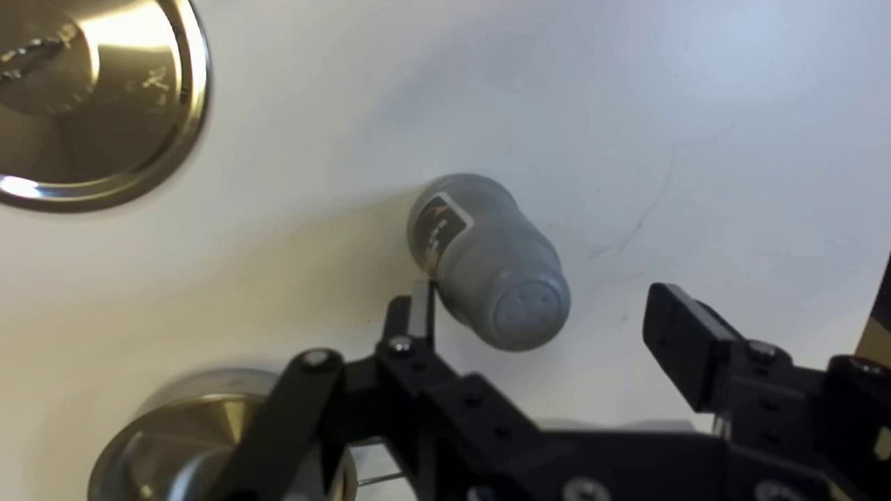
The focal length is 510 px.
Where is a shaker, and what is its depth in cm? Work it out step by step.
Location: (481, 243)
Endpoints: (442, 302), (533, 225)
Apparent size = sqrt((533 - 442)^2 + (302 - 225)^2) = 119 px
Physical size ≈ 3.4 cm
Distance = focal length * physical size / apparent size = 510 * 3.4 / 119 = 14.6 cm
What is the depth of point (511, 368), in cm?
23.3
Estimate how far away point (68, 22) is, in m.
0.154
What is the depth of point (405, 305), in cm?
15.4
